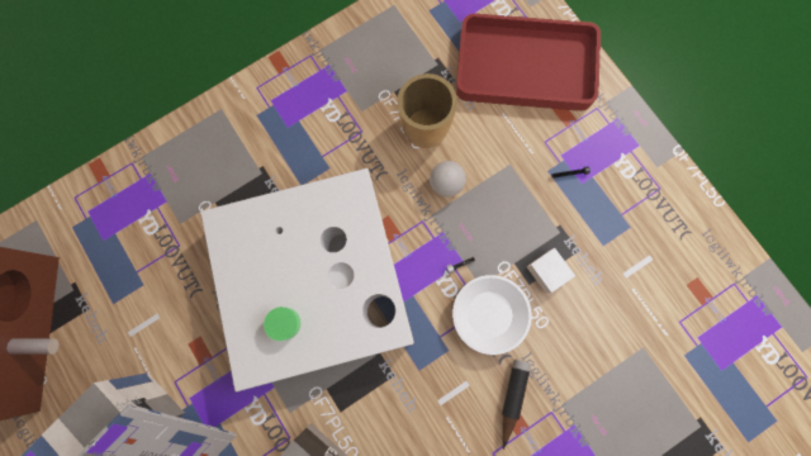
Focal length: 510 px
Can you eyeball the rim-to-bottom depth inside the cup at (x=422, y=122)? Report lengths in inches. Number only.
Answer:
2.6
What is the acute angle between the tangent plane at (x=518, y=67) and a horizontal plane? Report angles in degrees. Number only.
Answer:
0
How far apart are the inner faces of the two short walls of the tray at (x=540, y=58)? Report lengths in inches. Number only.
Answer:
5.9
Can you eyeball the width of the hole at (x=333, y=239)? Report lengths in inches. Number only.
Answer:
1.1
